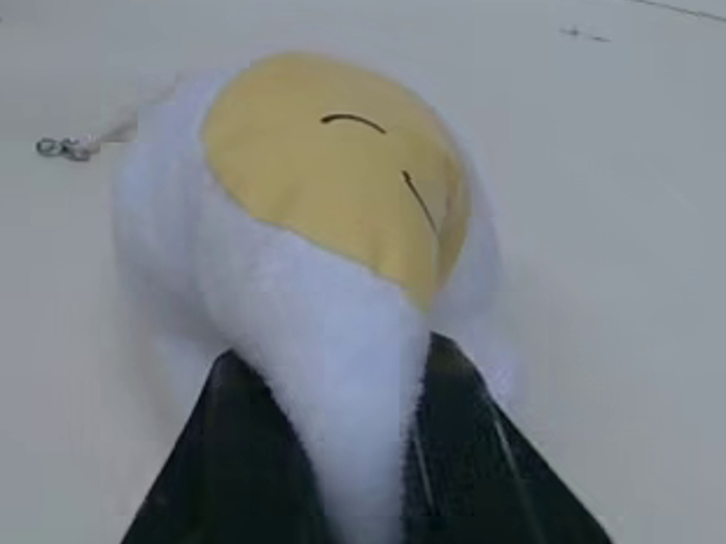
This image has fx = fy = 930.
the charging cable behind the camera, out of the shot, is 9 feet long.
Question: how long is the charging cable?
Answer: 9 feet

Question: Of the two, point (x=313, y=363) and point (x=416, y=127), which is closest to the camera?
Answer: point (x=313, y=363)

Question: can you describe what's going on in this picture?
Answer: a fluffy white plush toy with a yellow patch and two dark curved lines sits on a plain pale surface. two black gripper fingers come up from the bottom, with part of the toy between them. there's a small metal clasp off to the left and a little dark mark near the top right.

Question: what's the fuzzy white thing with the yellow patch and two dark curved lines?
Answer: a soft plush toy

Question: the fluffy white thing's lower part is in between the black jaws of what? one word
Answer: gripper

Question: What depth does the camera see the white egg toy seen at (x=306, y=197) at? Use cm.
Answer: 8.2cm

